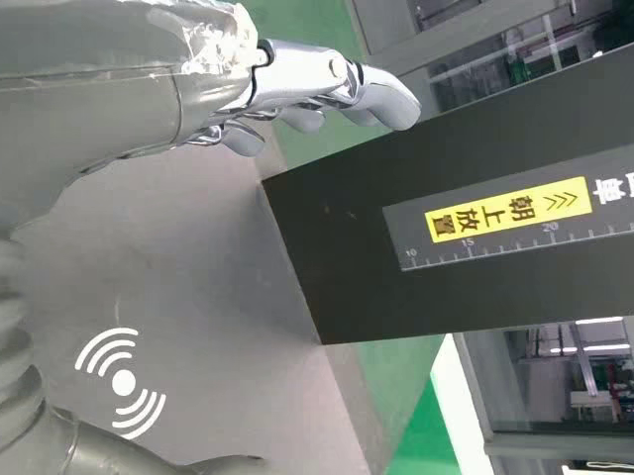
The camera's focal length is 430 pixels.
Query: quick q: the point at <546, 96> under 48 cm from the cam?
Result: Yes.
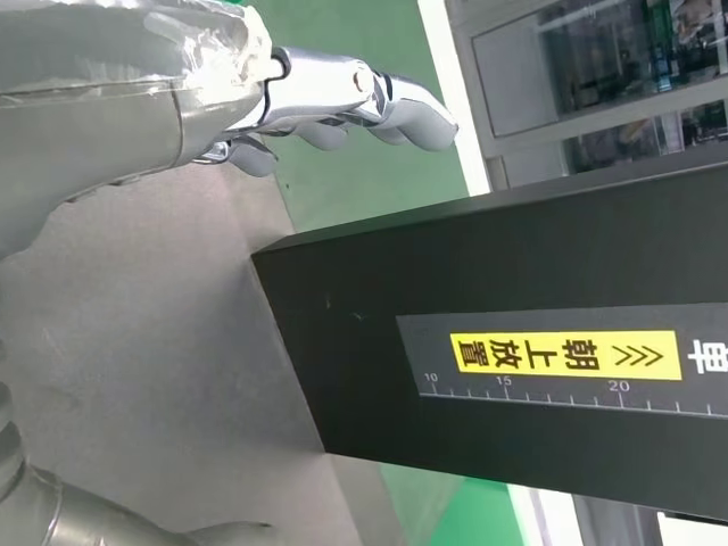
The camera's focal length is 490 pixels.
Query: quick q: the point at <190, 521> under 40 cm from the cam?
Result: Yes.
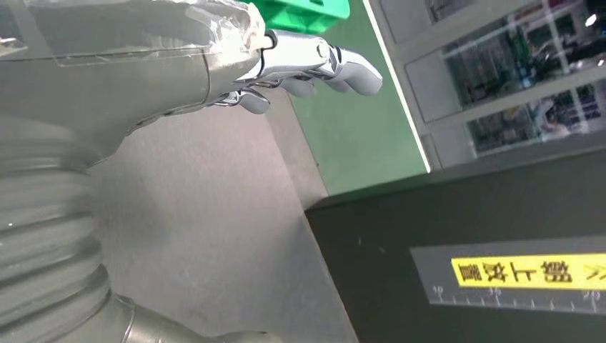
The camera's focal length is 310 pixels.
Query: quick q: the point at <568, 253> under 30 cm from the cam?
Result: Yes.
